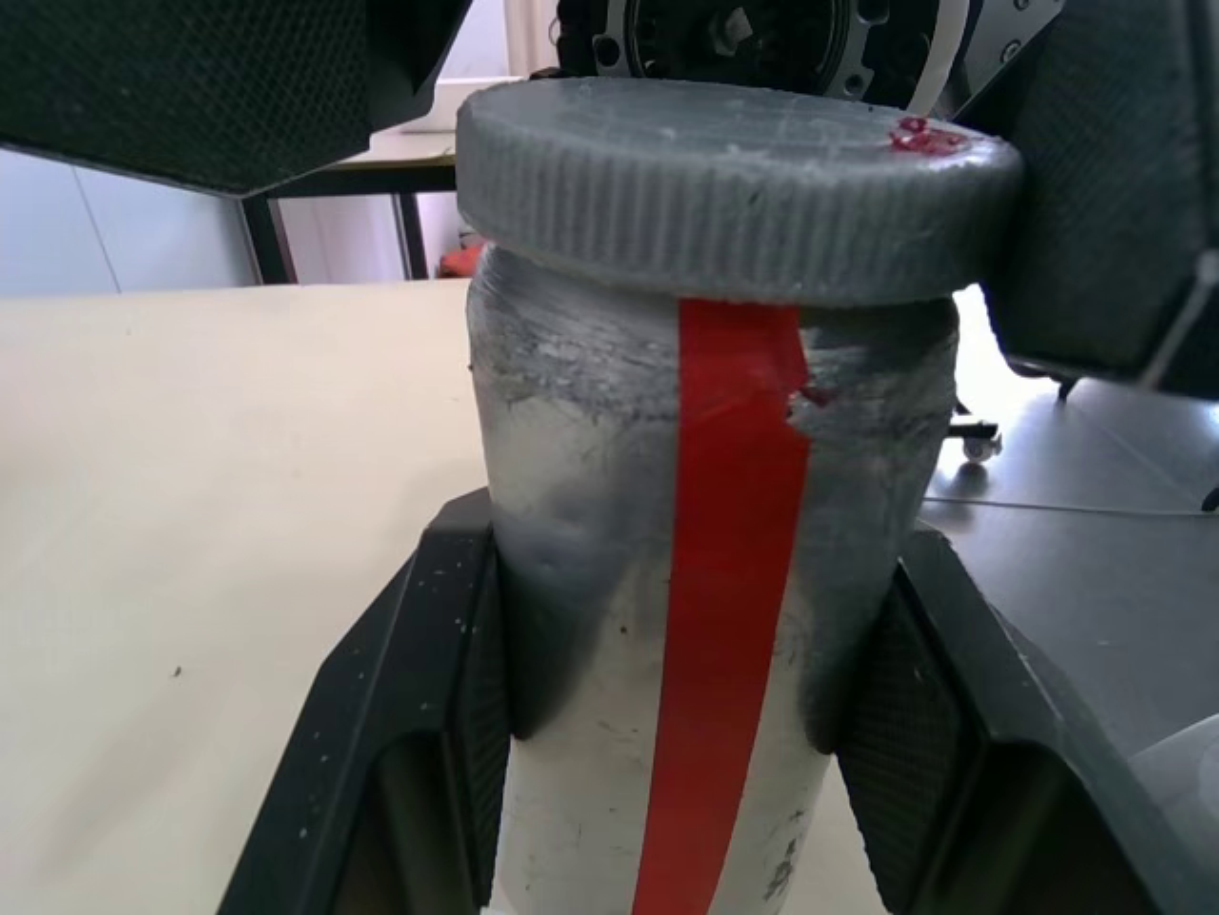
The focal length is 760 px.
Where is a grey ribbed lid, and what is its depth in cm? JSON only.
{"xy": [688, 189], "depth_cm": 5.3}
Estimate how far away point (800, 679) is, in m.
0.07
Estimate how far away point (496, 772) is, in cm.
7.6
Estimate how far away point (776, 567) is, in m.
0.06
